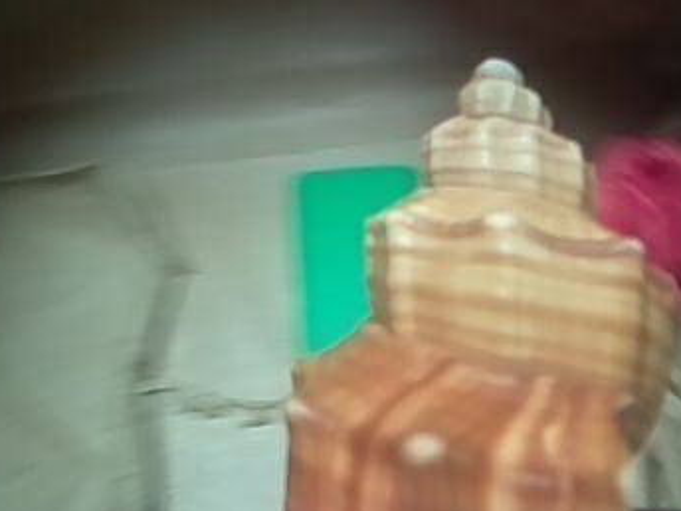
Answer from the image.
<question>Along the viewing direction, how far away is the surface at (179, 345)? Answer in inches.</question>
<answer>Approx. 6.5 in.</answer>
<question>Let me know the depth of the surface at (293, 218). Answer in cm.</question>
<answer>Approx. 17.7 cm.</answer>
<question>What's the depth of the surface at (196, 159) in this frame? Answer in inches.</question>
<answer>Approx. 7.3 in.</answer>
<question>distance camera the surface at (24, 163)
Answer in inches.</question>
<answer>Approx. 7.1 in.</answer>
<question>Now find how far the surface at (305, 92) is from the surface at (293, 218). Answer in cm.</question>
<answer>Approx. 3.3 cm.</answer>
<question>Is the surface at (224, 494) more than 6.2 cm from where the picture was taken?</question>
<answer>Yep.</answer>
